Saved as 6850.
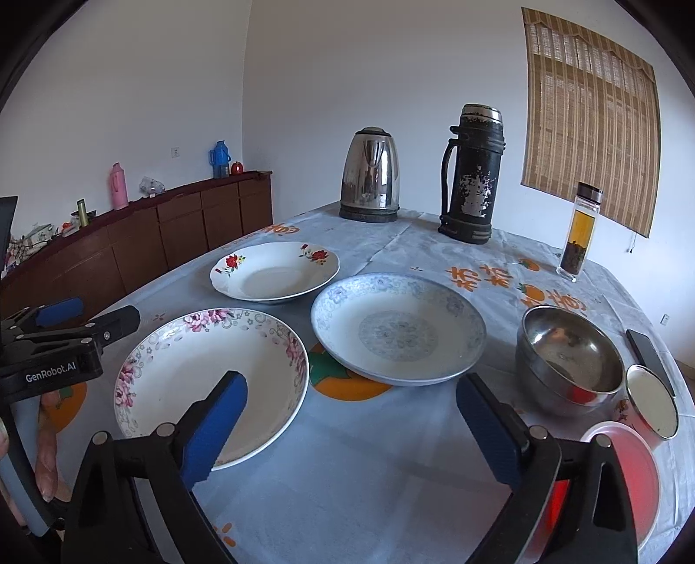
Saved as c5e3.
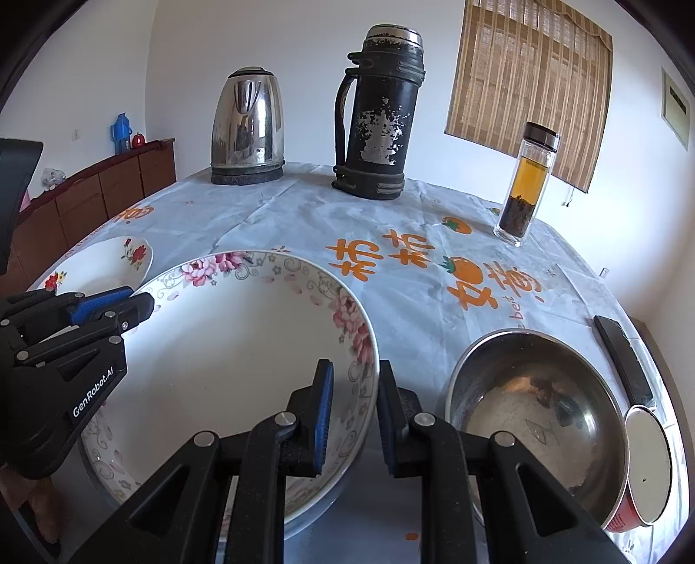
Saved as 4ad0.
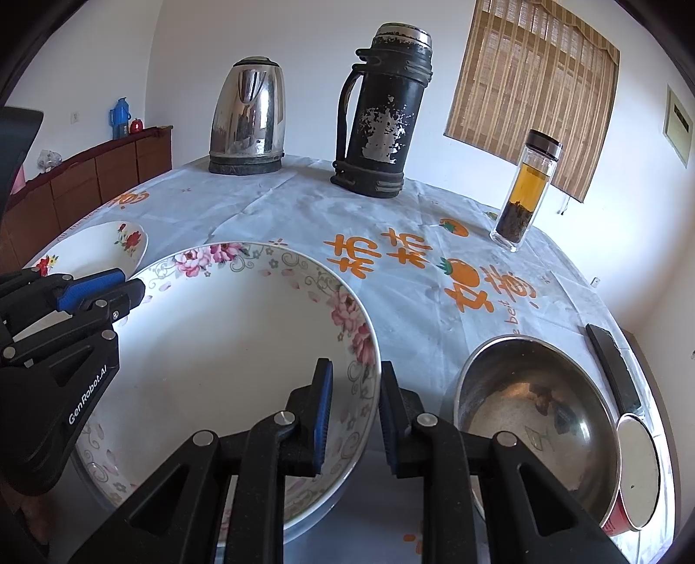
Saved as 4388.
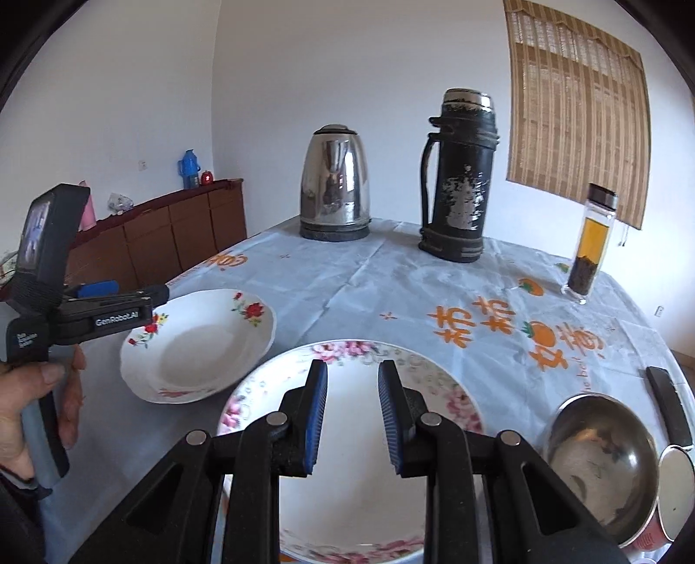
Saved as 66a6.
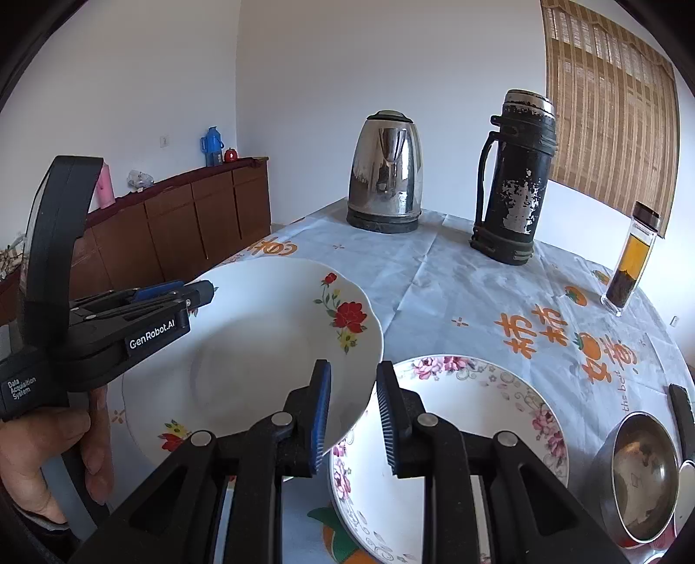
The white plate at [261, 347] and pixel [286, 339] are 2.0 centimetres apart.
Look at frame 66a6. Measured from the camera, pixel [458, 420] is 18.8 centimetres away.
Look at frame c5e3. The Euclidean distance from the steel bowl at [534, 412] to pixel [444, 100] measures 175.8 centimetres.
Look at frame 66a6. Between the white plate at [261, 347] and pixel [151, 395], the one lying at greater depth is the white plate at [261, 347].
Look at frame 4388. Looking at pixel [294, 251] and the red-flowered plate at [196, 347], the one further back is pixel [294, 251].
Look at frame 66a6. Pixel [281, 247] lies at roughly 44.7 centimetres from the camera.
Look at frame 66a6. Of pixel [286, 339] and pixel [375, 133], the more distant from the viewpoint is pixel [375, 133].
